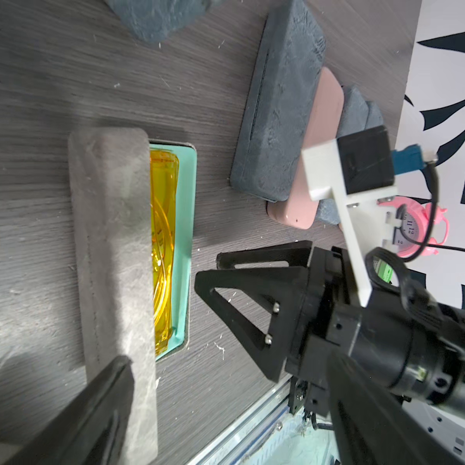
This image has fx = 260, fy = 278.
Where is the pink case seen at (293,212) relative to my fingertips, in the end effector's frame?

7.3cm to the right, then 3.0cm down, then 19.7cm forward.

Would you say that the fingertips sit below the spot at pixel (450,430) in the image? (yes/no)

No.

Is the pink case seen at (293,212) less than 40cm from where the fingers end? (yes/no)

Yes.

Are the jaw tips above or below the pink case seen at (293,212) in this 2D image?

Below.

